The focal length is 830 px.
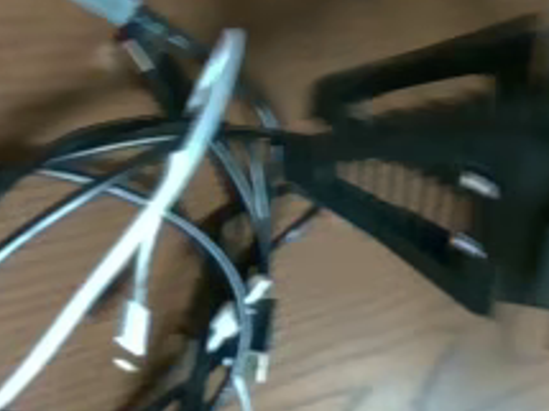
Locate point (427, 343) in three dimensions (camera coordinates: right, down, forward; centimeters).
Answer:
(7.9, 7.3, 43.8)

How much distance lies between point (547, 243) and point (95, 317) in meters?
0.14

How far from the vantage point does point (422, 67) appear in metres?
0.27

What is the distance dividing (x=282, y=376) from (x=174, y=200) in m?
0.10

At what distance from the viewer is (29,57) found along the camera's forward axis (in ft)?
0.81

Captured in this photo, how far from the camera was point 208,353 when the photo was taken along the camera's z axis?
300 mm

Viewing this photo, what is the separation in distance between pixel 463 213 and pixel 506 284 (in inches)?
0.90

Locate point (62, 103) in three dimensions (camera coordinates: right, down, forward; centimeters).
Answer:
(-6.7, -3.2, 25.8)

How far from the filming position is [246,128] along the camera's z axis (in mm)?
303

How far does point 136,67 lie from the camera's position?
0.917 feet

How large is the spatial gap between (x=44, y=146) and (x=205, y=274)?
0.09 metres

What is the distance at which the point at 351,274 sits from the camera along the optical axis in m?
0.38

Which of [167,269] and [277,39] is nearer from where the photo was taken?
[167,269]

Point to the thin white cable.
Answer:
(75, 315)

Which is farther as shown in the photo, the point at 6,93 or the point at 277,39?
the point at 277,39

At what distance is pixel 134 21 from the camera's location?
272 mm

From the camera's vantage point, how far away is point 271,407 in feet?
1.14
